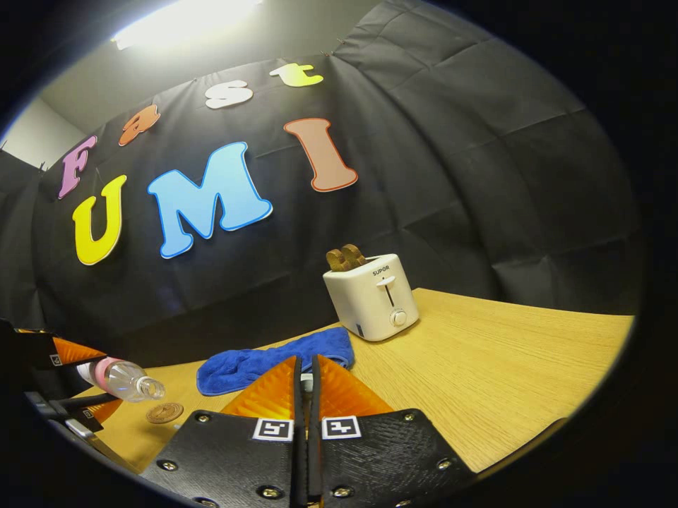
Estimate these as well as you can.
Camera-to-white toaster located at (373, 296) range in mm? 381 millimetres
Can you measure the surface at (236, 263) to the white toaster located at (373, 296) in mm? 388 millimetres
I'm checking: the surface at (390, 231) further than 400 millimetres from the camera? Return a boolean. True
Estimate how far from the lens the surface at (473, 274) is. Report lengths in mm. 606 millimetres
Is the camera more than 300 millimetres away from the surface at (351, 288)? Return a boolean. True
